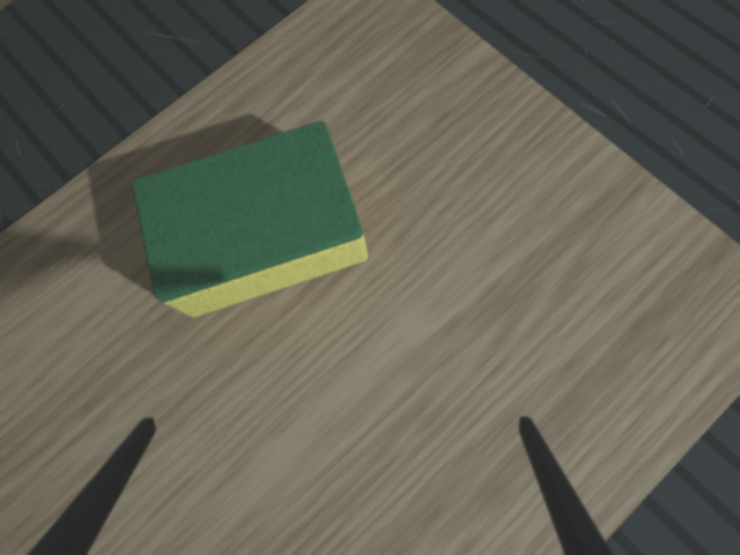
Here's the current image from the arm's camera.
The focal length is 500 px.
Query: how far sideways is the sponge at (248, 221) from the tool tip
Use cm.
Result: 5cm to the left
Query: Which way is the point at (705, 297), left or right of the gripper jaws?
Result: right
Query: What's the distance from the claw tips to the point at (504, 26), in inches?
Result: 11in
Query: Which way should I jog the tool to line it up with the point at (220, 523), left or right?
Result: left
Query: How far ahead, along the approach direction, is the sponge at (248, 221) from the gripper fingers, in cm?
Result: 12cm
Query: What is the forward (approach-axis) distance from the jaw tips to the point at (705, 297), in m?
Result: 0.13m
